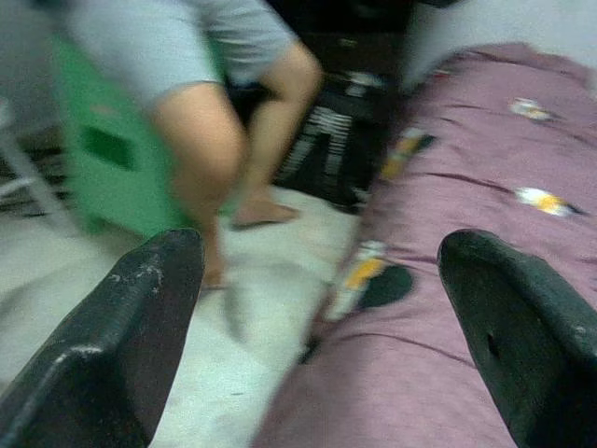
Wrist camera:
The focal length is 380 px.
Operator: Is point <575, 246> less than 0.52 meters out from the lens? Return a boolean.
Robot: False
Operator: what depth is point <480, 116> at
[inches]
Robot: It's roughly 40.0 inches from the lens.
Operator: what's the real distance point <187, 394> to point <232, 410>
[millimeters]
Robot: Approximately 101 millimeters.
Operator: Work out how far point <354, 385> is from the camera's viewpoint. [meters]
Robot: Somewhere near 0.425 meters.
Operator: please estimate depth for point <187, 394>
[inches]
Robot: I'd estimate 30.9 inches.
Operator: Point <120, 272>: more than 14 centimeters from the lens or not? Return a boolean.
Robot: False
